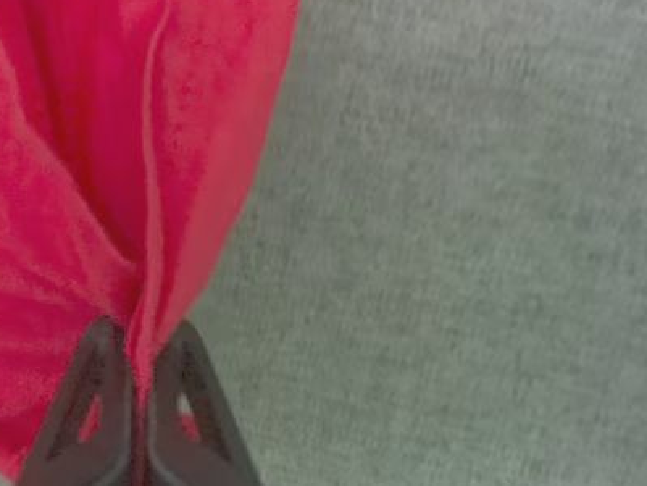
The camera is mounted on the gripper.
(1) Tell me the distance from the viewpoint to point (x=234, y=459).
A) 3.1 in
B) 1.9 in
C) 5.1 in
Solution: A)
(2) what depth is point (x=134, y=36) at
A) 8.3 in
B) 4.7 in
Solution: B)
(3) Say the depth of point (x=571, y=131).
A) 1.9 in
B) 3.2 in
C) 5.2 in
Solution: C)
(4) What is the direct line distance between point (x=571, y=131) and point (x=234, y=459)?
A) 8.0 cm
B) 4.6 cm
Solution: A)
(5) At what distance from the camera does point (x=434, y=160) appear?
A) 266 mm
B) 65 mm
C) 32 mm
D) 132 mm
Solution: D)
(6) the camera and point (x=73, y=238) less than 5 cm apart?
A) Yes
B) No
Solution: B)
